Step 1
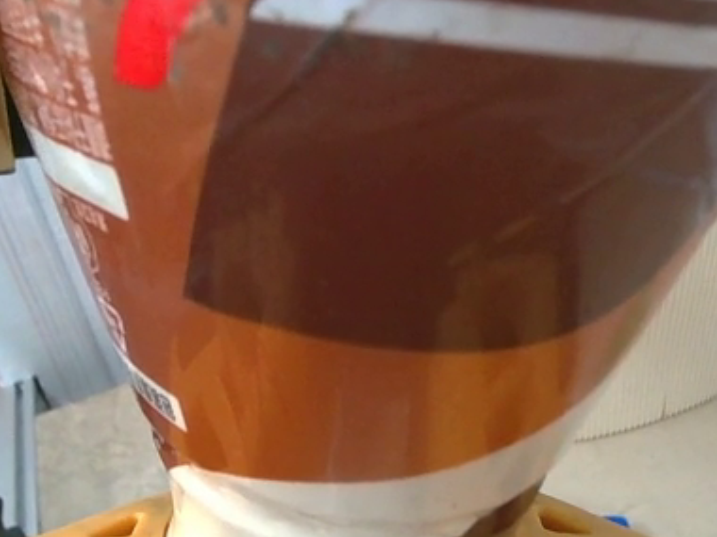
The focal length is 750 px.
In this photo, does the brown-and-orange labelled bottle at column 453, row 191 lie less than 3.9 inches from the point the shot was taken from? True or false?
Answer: true
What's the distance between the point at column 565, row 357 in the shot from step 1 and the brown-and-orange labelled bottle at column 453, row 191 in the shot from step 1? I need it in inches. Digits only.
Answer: 0.7
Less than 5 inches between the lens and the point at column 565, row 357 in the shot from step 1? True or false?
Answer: true
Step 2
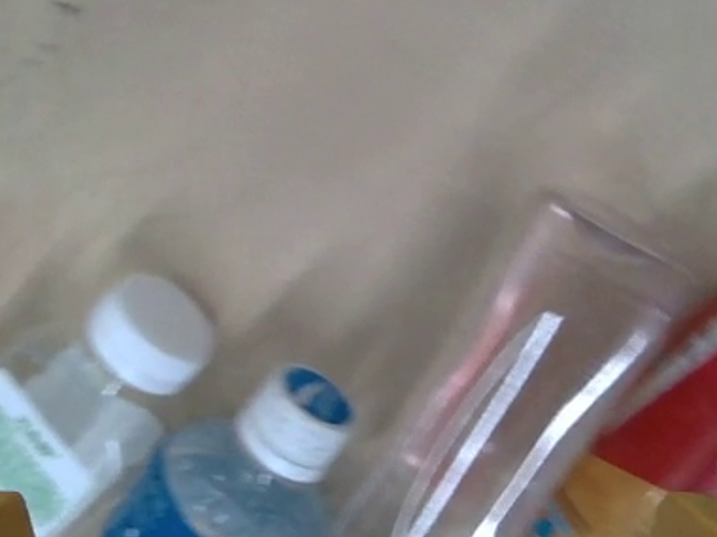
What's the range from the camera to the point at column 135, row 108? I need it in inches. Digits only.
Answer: 10.5
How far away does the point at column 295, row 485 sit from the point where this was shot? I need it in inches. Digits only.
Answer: 9.3
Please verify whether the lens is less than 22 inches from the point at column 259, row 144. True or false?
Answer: true
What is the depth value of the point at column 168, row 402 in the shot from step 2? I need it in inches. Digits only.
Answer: 11.1
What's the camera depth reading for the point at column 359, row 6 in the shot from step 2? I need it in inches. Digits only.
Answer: 9.3
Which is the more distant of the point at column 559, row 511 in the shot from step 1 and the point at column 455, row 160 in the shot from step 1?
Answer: point at column 559, row 511 in the shot from step 1
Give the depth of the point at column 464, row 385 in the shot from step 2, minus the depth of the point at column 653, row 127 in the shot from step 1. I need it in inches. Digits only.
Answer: 6.0
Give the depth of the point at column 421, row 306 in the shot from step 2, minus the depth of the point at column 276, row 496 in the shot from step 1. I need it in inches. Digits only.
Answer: 7.3
